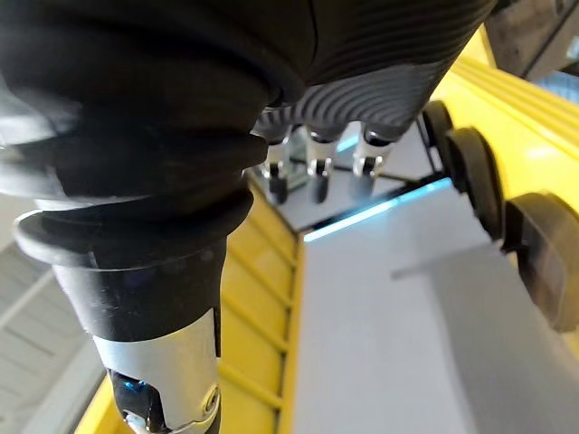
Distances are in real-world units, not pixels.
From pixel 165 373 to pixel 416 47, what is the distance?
106 millimetres

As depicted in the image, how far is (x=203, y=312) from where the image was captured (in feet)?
0.24

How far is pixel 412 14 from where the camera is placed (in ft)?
0.20

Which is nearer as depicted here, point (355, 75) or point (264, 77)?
point (264, 77)

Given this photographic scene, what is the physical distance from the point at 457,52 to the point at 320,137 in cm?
7.7

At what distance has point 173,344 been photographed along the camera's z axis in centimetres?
6.8

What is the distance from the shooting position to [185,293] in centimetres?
6.6

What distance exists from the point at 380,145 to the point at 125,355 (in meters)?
0.14

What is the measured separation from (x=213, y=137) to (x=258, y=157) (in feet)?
0.06

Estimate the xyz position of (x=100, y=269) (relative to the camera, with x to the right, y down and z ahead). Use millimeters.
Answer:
(-34, 7, 50)

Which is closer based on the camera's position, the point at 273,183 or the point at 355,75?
the point at 355,75

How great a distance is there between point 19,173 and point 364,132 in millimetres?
126

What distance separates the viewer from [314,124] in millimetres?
119

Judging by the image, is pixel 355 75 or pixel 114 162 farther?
pixel 355 75

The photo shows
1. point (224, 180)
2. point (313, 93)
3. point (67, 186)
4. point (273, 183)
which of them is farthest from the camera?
point (273, 183)

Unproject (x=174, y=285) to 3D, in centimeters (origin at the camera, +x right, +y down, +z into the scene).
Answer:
(-2.5, 1.3, 6.2)

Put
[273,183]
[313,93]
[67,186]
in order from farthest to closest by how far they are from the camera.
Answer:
[273,183]
[313,93]
[67,186]

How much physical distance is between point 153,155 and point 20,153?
0.02 metres

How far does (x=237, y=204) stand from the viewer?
0.07 metres

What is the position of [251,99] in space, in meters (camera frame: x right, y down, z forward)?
(-0.007, -0.029, 0.061)

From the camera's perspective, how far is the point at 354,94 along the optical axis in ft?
0.31

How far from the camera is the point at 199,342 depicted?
7.5cm

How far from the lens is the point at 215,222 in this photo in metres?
0.06
